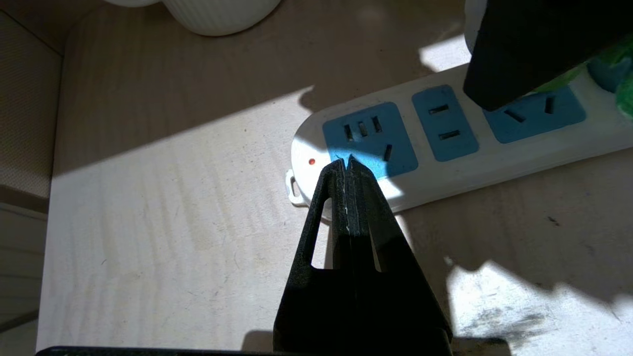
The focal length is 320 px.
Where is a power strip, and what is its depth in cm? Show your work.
Position in the image: (445, 144)
Edge pixels: (436, 73), (468, 191)
Size in the image = √((468 − 436)² + (191 − 73)²) = 122 px
Actual size ≈ 5.4 cm
Depth = focal length × actual size ÷ size in the image = 320 × 5.4 ÷ 122 = 14.2 cm
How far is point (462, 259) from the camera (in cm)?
14.6
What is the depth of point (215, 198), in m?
0.182
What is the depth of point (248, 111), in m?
0.199
